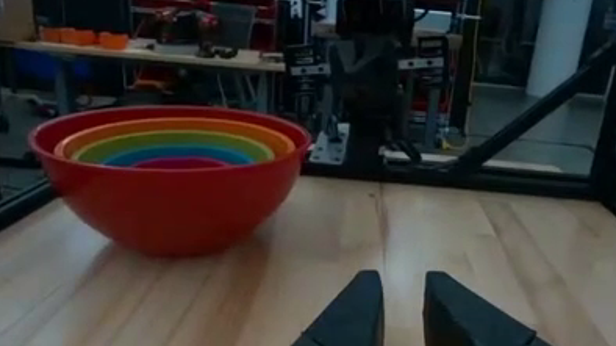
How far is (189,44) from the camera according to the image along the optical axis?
10.009 feet

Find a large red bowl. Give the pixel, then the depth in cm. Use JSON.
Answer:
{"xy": [168, 205], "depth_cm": 42.6}

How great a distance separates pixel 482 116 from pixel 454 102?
0.537 metres

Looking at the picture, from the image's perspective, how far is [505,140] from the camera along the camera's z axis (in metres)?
0.713

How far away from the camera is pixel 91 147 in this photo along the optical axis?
542mm

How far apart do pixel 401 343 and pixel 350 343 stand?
1.100ft

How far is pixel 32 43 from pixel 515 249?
300.5cm

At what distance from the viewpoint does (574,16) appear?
4.664 meters

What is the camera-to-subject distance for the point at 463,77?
12.288 feet

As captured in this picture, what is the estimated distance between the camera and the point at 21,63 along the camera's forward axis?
402.8 centimetres

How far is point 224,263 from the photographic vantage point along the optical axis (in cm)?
49.6

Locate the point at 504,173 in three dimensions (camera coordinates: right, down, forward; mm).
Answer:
(306, -1, 762)

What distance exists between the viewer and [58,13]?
14.120 feet

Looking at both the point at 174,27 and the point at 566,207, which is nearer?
the point at 566,207

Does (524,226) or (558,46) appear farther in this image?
(558,46)

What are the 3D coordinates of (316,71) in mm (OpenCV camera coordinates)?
(12, -115, 589)

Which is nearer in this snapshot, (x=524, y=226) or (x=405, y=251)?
(x=405, y=251)

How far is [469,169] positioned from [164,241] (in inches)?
18.68
